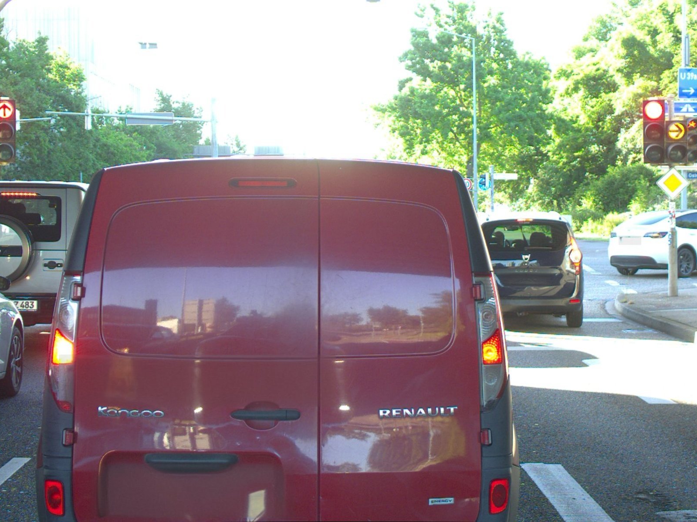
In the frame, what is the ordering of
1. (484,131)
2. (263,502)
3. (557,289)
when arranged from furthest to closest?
(484,131) → (557,289) → (263,502)

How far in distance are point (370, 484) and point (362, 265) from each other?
743mm

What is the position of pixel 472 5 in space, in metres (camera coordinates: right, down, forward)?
(6.18, -12.66, 74.44)

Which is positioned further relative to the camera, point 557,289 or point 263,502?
point 557,289

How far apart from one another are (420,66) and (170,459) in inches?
2742

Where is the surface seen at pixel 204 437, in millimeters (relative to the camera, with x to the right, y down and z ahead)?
(-489, 595, 5064)

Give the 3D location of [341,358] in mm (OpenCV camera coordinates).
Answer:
(-25, 330, 5065)

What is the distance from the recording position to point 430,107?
7340 cm

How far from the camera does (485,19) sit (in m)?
75.0

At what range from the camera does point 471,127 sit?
74.6 meters

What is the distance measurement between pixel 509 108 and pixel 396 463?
66.1 m

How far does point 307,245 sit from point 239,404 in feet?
1.92

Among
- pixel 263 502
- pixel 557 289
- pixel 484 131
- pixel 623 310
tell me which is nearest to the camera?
pixel 263 502

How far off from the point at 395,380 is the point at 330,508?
19.1 inches

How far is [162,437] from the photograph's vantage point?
200 inches

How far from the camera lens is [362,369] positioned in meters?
5.10

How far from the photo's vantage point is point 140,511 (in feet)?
16.5

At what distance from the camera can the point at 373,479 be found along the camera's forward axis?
5.08m

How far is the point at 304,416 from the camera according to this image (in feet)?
16.5

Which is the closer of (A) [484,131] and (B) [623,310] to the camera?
(B) [623,310]

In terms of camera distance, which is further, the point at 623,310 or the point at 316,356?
the point at 623,310

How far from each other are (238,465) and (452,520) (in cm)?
76

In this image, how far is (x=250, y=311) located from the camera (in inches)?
199
